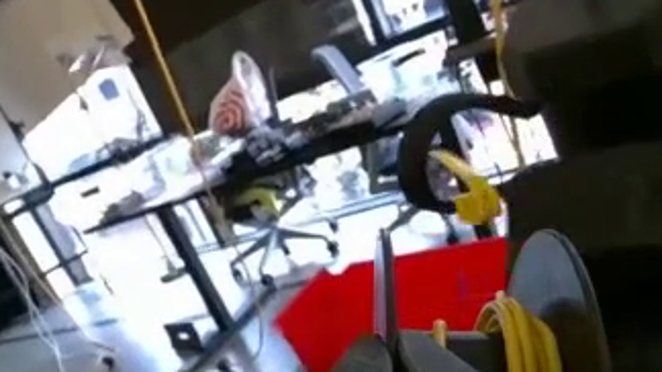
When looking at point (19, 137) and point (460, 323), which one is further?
point (19, 137)

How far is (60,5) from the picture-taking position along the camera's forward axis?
3.944 meters

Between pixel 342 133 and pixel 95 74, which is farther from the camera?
pixel 95 74

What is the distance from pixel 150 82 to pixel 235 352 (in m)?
1.764

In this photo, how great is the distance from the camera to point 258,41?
3.721m

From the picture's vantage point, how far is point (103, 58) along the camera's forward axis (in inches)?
156.88

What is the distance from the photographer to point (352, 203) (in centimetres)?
361.7

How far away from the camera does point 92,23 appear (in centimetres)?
393.4

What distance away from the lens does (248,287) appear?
11.686 ft

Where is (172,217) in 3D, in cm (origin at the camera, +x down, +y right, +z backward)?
(15.2, -74.0, -306.5)

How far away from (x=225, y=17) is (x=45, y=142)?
139.4cm

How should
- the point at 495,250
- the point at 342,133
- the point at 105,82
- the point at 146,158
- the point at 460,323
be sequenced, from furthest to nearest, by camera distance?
the point at 105,82 > the point at 146,158 > the point at 342,133 > the point at 495,250 > the point at 460,323

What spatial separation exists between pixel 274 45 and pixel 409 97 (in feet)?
5.408

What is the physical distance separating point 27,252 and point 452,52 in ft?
14.209

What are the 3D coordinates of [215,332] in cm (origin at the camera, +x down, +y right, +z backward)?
(73.6, -58.3, -325.7)

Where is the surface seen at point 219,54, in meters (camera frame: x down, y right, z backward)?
(-0.727, -0.626, -3.776)

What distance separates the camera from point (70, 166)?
13.429ft

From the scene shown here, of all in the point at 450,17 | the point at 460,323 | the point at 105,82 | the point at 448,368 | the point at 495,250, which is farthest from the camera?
the point at 105,82

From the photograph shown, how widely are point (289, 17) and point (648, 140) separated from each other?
356.0 cm

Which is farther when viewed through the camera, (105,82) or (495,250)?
(105,82)

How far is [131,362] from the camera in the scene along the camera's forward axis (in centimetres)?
346.5

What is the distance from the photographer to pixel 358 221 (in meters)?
3.590

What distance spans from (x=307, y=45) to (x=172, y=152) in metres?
1.091
